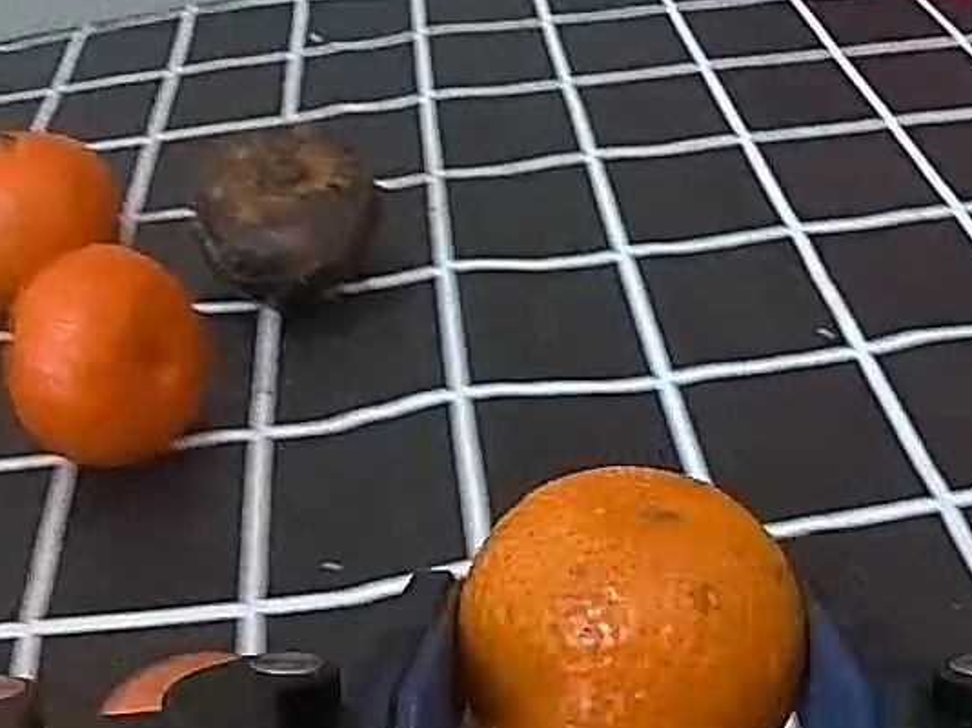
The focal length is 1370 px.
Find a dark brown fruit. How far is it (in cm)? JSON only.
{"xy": [286, 201], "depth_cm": 28.4}
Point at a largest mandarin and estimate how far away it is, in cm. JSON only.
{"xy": [630, 619], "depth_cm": 12.2}
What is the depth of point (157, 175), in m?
0.347
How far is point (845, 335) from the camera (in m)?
0.273
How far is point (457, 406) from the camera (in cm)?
25.7
